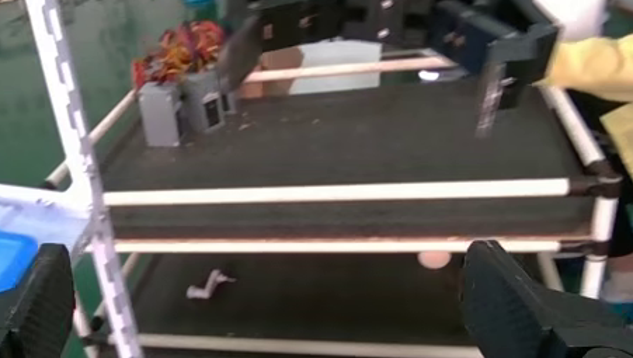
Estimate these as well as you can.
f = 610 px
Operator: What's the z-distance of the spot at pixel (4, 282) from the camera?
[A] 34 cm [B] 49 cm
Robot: B
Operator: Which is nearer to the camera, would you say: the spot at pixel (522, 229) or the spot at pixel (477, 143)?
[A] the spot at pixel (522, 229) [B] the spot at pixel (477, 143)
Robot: A
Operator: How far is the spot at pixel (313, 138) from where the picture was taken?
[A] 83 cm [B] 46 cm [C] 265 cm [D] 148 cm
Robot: D
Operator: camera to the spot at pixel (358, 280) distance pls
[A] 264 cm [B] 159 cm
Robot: B
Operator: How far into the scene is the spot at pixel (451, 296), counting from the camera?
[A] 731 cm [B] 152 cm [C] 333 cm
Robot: B
